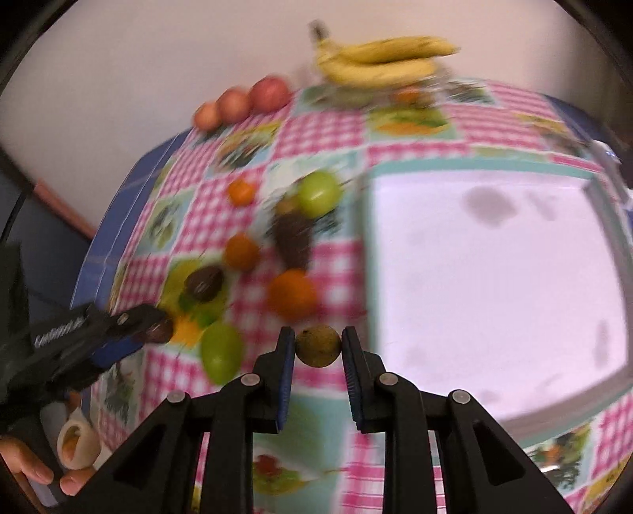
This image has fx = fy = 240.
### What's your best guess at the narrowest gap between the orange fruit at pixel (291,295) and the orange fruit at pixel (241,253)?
about 4 cm

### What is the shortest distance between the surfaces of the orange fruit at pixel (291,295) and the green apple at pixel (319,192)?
about 6 cm

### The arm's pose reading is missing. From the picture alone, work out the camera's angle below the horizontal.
about 58°

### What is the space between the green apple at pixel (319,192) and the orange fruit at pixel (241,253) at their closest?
about 5 cm

